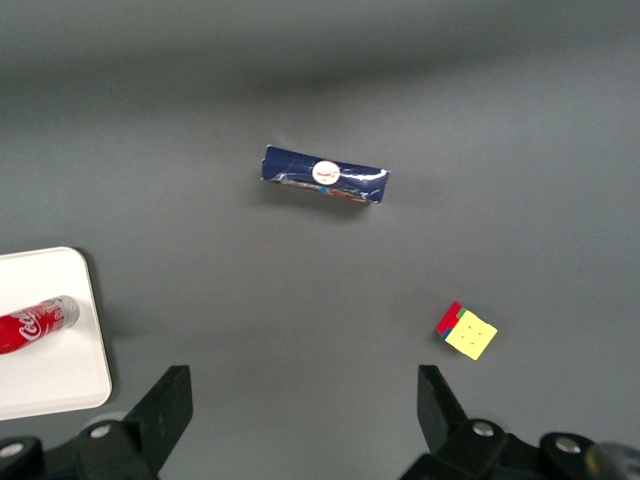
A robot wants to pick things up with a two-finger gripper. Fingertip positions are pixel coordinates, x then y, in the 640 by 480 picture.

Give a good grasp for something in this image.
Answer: [[439, 342], [489, 315]]

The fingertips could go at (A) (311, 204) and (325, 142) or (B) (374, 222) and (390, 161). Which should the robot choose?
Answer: A

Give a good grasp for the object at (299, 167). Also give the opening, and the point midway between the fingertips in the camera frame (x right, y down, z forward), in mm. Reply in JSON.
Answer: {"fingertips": [[320, 196], [329, 153]], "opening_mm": 56, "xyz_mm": [0, -85, 501]}

